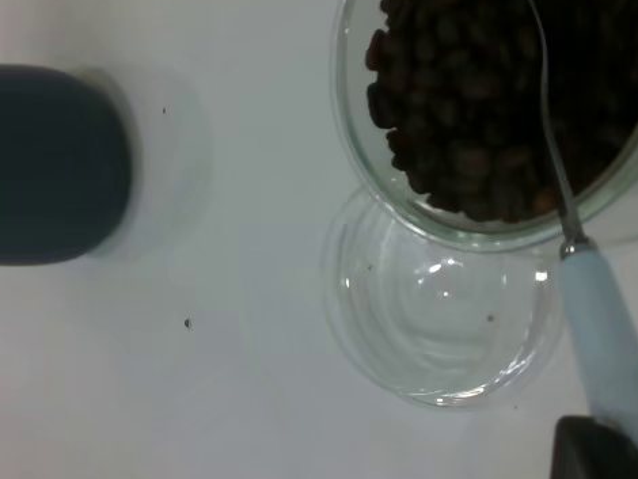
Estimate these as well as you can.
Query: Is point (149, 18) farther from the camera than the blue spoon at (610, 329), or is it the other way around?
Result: point (149, 18)
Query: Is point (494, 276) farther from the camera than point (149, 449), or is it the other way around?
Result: point (149, 449)
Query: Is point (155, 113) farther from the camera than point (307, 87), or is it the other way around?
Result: point (155, 113)
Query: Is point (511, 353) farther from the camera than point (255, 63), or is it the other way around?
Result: point (255, 63)
